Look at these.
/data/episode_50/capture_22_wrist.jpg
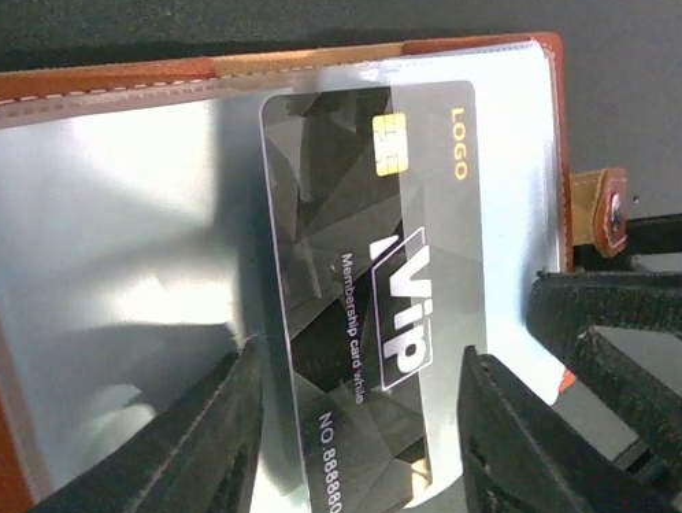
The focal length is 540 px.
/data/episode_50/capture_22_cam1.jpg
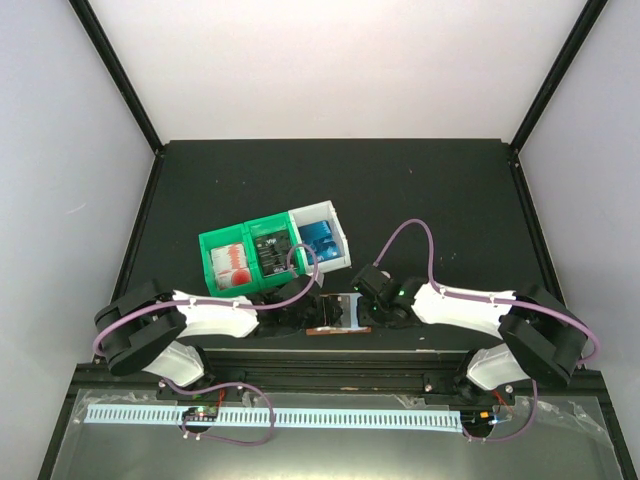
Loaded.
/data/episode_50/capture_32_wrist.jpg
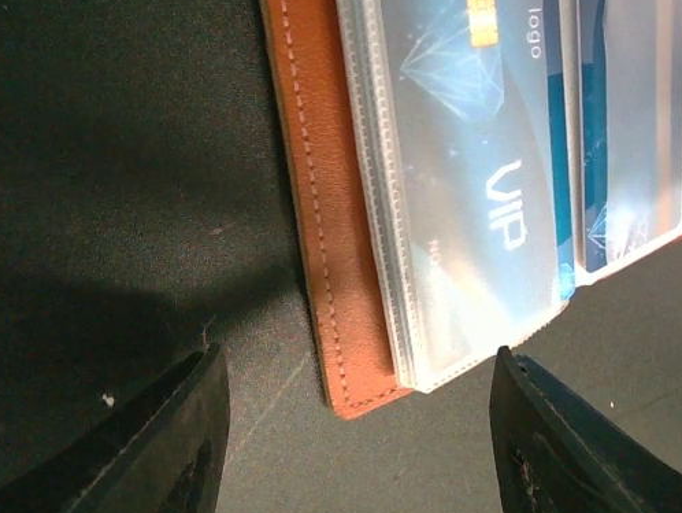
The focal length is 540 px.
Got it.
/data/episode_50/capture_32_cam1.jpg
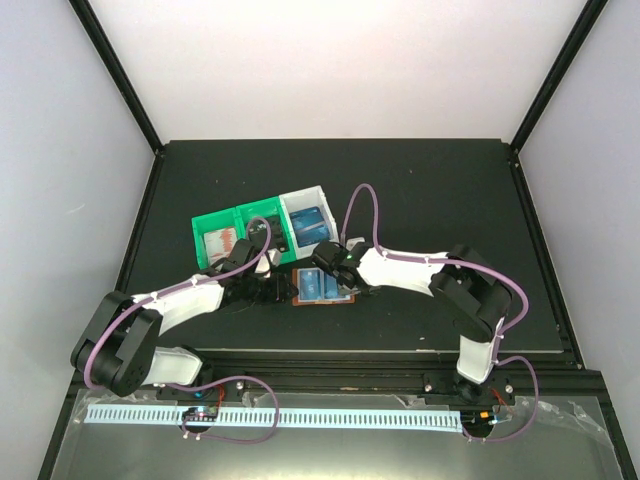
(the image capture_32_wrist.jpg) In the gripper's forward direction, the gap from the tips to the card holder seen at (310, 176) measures 2.5 centimetres.
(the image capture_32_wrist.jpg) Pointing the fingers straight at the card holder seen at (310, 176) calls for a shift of 1.0 centimetres to the left and 2.9 centimetres up.
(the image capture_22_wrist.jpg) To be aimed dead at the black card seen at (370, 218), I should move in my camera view up.
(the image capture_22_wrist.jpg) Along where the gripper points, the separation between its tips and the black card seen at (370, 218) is 1.7 centimetres.
